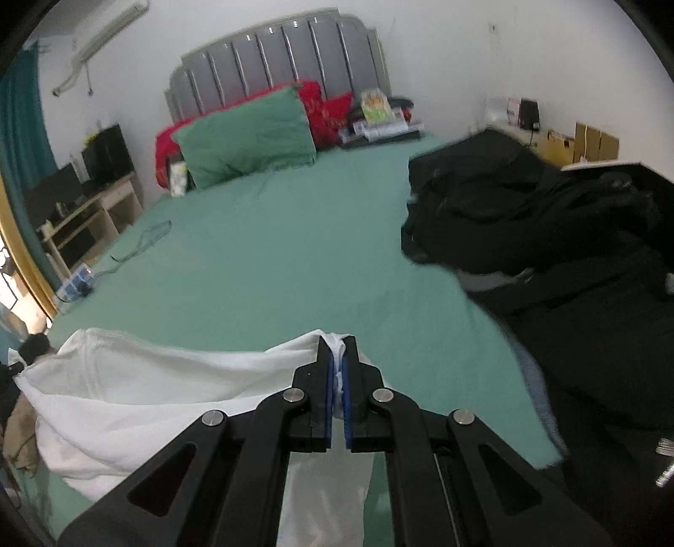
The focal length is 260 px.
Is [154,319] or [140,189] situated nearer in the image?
[154,319]

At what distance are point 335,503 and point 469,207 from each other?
337 mm

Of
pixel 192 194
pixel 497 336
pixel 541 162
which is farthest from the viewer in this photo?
pixel 192 194

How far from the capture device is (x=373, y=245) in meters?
0.40

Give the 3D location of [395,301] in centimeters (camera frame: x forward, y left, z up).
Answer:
(30.0, -6.9, -2.3)

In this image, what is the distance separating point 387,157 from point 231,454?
2.774 feet

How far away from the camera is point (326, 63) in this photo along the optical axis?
112.5 centimetres

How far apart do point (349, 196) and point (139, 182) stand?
73.68 inches

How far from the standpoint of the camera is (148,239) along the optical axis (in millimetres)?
699

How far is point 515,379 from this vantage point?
18.8 centimetres

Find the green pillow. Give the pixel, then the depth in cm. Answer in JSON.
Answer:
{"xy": [249, 135], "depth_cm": 85.4}

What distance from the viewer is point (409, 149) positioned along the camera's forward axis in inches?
31.16

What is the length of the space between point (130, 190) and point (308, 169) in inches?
59.30

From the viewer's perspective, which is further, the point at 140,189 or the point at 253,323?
the point at 140,189

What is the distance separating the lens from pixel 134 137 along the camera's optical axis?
1.25 meters

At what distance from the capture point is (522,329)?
201 mm

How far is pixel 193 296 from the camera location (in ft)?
1.28

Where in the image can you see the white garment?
[139, 379]

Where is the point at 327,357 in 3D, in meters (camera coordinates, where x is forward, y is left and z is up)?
(0.106, 0.004, -0.032)
